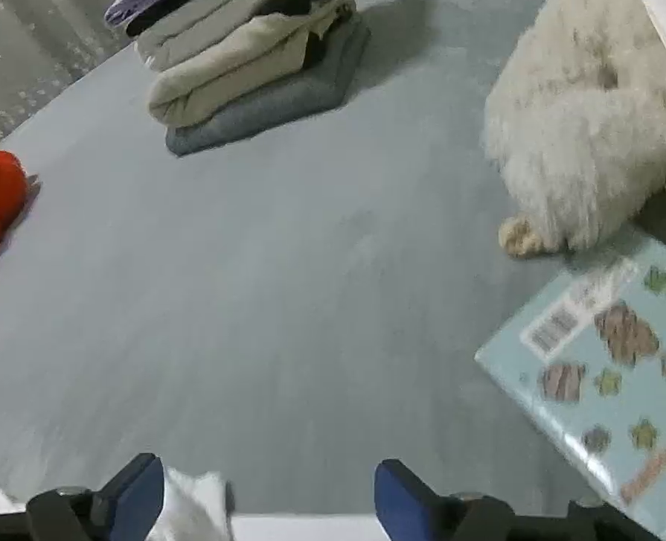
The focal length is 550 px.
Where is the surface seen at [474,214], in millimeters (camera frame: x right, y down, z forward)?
(73, -30, 282)

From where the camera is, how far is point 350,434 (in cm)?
22.3

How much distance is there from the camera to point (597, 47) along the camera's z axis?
10.01 inches

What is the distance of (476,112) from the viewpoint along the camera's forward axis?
0.35 m

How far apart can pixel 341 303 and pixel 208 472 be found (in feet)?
0.35

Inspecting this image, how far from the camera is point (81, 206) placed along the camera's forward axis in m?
0.61

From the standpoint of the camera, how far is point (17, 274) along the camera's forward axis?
574mm

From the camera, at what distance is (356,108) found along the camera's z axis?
43.4 cm

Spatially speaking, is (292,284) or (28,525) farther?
(292,284)

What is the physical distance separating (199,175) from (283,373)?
28.0 centimetres

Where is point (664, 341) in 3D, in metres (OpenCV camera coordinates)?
(0.121, 0.022, 0.175)

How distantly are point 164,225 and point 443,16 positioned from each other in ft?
1.05

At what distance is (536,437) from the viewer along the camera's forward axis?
18.3 centimetres

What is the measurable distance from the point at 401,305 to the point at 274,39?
10.91 inches

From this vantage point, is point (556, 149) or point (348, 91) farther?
point (348, 91)

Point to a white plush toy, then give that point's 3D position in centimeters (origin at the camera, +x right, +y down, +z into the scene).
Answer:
[635,138], at (12.5, -5.7, 20.1)

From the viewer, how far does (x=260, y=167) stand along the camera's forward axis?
442mm

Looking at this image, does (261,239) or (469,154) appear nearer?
(469,154)
